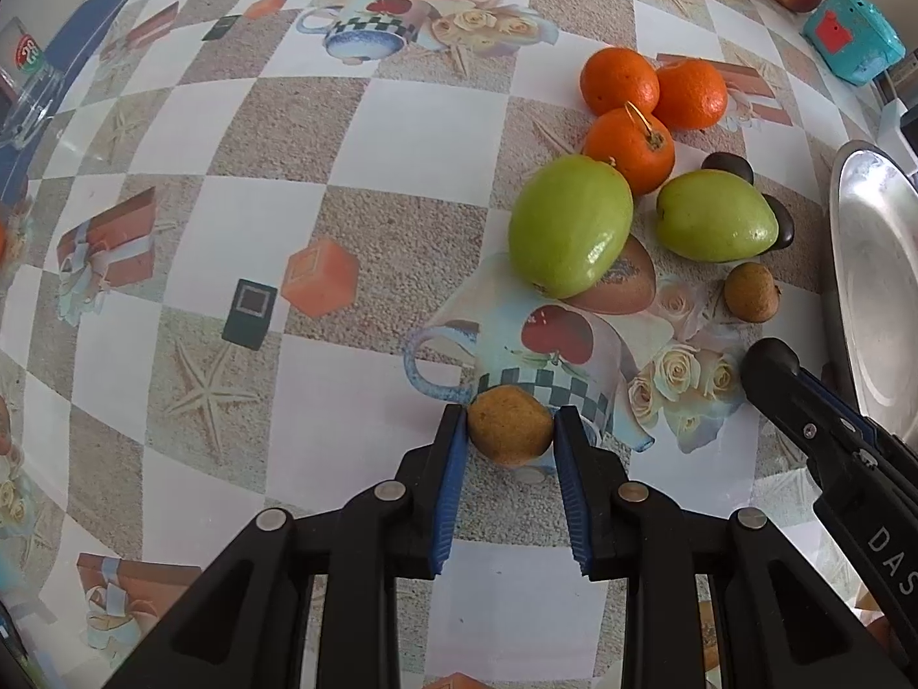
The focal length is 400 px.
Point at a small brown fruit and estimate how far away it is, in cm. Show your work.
Location: (511, 425)
Endpoints: (477, 396), (540, 455)
Apparent size = √((540 - 477)² + (455 - 396)²) = 86 px
True size ≈ 2.6 cm
Distance = focal length × true size / apparent size = 400 × 2.6 / 86 = 12.1 cm
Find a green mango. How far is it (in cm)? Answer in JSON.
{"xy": [569, 224], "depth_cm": 11.5}
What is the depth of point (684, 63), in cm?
14.3
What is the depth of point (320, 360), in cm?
12.7
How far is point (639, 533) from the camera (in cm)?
6.5
